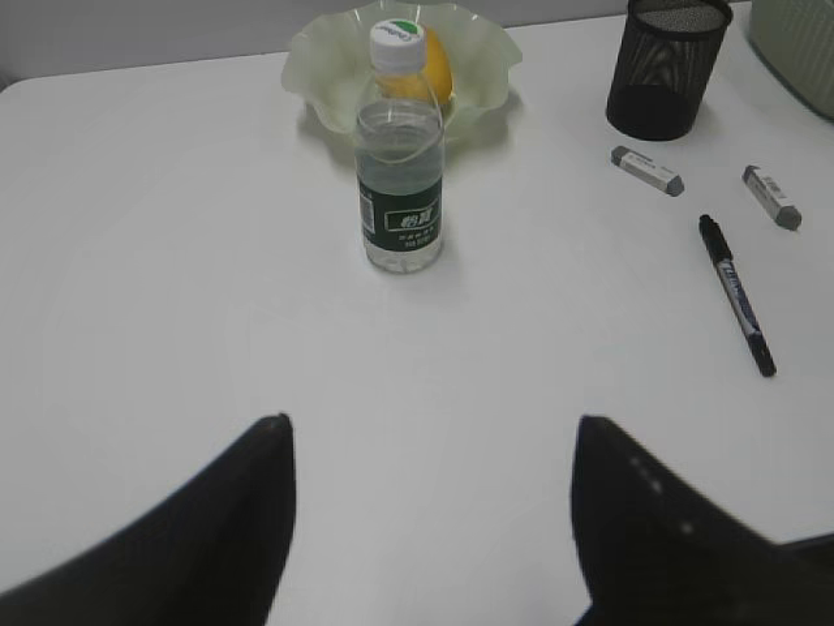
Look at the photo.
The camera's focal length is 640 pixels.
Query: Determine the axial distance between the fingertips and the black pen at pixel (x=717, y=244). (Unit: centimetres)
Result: ~35.0 cm.
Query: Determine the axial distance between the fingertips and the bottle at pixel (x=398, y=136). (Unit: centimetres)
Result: ~29.2 cm.
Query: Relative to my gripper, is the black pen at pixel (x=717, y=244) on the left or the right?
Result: Right.
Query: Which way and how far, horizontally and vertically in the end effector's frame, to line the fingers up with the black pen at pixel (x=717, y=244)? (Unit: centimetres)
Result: 21.3 cm right, 6.4 cm down.
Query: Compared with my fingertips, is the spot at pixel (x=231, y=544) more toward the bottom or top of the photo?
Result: Bottom.
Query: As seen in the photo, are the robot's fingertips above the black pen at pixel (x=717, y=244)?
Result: No.
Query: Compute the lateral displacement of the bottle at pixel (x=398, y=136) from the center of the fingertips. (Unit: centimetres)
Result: 1.6 cm left.
